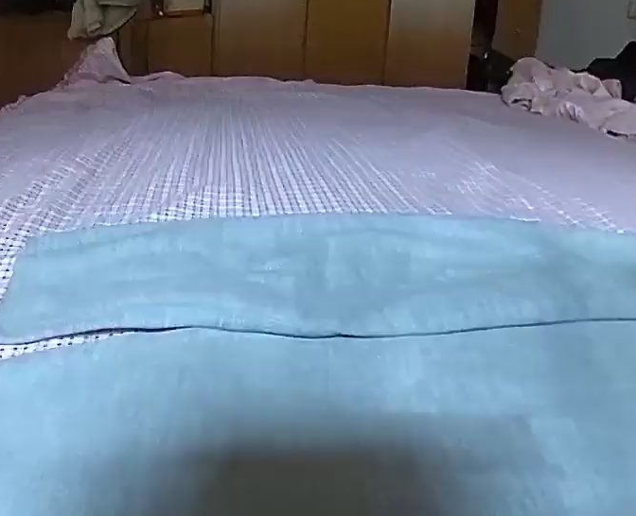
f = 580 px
Say the depth of point x=296, y=493. Use m. No need to be exact. Number only. 0.2
Which one is closer to the lens, point x=102, y=90 or point x=634, y=26, in this image? point x=102, y=90
How far is point x=567, y=50 from where the picture was taken? Use m. No need to be exact. Number only. 2.4
Could you tell me how far apart point x=567, y=50 and point x=296, y=493 really are? Use m. No need to be exact. Number only. 2.7
Note to self: check how much farther point x=456, y=25 is from the camera than point x=80, y=498. Use m. No need to be exact. Number only. 2.4
Distance of point x=561, y=242 from the lens? Use m. No need to be exact. Number only. 0.4
Give the 3D distance separating point x=561, y=242 and point x=456, y=25. Use m. No need to be exact. Number only. 2.5
